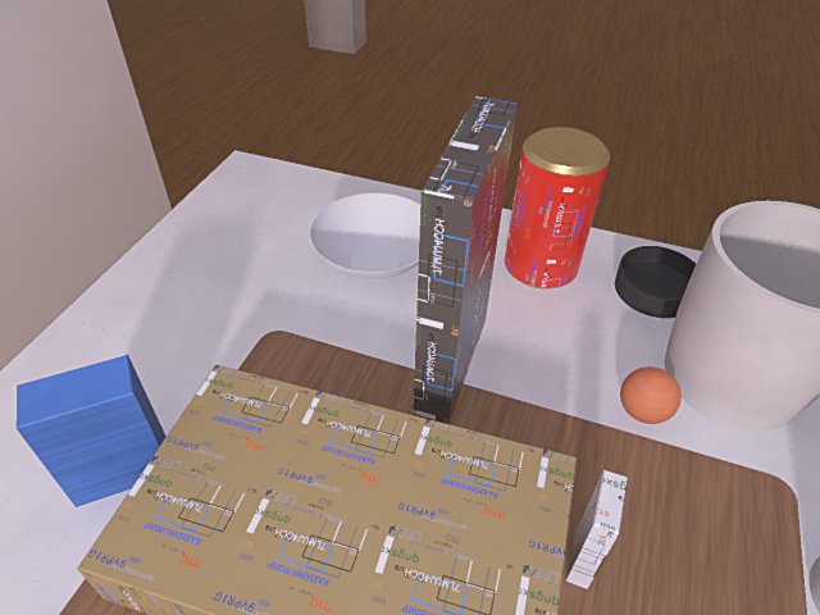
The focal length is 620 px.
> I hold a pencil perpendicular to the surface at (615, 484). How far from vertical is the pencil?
~0°
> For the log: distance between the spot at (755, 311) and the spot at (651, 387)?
~8.2 centimetres
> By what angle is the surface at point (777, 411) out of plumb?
~6°
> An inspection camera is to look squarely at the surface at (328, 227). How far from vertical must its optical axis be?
~50°
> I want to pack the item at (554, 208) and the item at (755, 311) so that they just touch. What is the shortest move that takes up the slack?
~8.9 centimetres
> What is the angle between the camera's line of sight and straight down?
~45°
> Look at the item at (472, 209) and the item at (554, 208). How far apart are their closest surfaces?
~5.6 centimetres
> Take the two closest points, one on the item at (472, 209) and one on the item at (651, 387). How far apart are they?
~10.9 centimetres
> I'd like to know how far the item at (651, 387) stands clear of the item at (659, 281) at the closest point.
~8.2 centimetres
